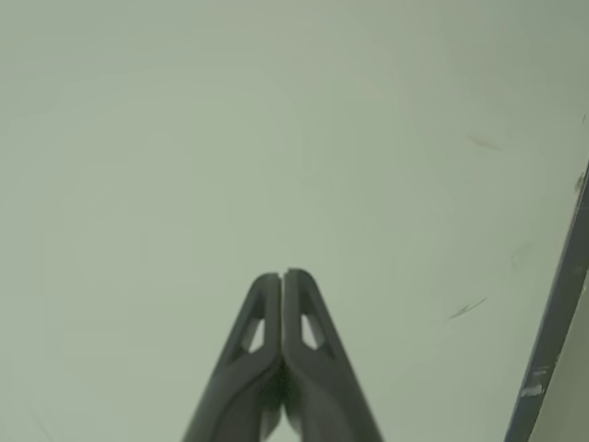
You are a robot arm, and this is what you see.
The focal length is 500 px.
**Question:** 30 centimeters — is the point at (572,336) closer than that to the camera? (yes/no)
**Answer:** no

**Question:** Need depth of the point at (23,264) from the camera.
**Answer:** approx. 53.1 centimeters

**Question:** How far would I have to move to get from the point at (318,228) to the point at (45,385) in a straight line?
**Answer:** approx. 40.1 centimeters

